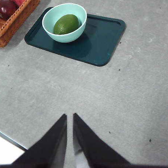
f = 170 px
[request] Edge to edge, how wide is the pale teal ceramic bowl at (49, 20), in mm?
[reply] Roughly 114 millimeters.
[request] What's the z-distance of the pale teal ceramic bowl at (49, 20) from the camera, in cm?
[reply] Roughly 46 centimeters.
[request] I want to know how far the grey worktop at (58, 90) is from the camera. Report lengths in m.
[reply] It's 0.40 meters away.
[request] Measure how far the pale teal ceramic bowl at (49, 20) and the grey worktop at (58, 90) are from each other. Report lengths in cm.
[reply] It comes to 20 centimeters.
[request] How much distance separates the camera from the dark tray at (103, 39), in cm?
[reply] The depth is 45 centimeters.
